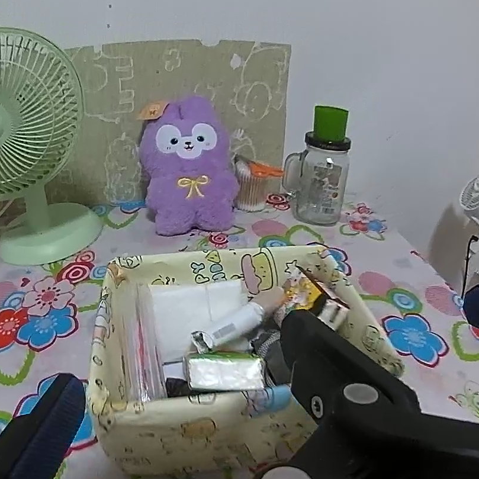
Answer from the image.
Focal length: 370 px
Input: I'm about to grab the purple plush toy. How wide is it?
Output: 5.0 inches
Input: What is the Euclidean distance between the green lid at x=330, y=120 and the purple plush toy at x=186, y=147?
Output: 8.6 inches
